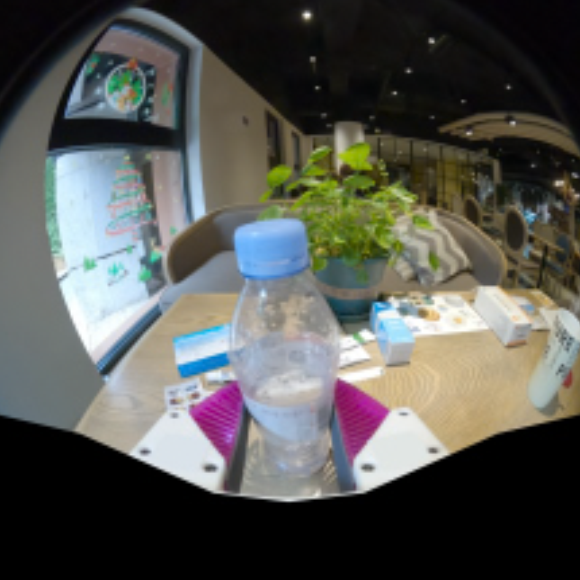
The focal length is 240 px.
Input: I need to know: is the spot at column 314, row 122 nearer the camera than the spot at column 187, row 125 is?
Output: Nope
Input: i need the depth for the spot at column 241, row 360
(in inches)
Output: 3.7 inches
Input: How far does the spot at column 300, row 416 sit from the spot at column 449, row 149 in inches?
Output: 281.5 inches
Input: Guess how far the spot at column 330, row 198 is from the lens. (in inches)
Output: 12.5 inches
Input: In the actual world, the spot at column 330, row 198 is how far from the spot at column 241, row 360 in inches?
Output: 11.3 inches
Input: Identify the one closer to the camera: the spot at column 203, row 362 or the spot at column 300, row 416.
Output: The spot at column 300, row 416
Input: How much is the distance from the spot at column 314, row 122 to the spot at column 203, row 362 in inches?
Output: 237.1 inches
